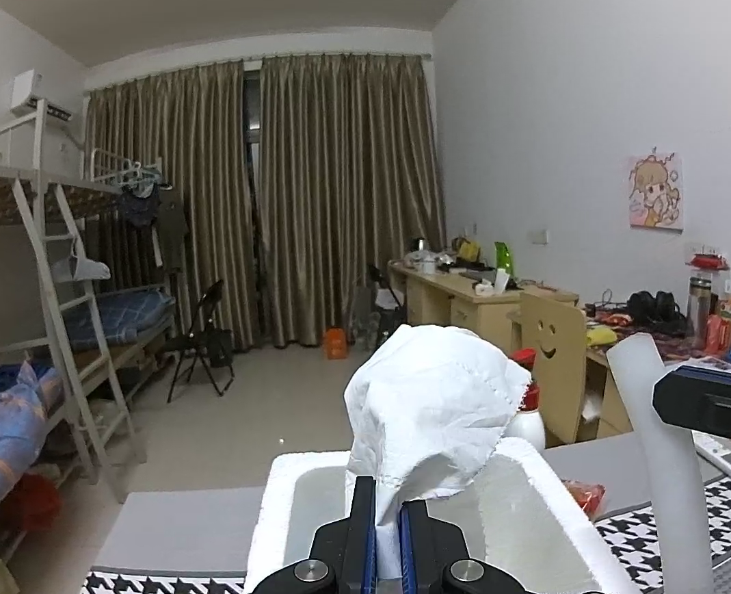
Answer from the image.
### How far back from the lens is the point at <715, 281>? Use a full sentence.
From where the picture was taken, the point at <715, 281> is about 99.9 centimeters away.

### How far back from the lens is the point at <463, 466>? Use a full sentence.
From where the picture was taken, the point at <463, 466> is about 10.4 centimeters away.

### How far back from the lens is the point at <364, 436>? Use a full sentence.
From where the picture was taken, the point at <364, 436> is about 11.4 centimeters away.

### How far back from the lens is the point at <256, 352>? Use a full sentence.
From where the picture was taken, the point at <256, 352> is about 366.3 centimeters away.

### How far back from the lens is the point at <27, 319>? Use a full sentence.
From where the picture was taken, the point at <27, 319> is about 231.6 centimeters away.

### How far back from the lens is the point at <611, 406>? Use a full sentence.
From where the picture was taken, the point at <611, 406> is about 93.7 centimeters away.

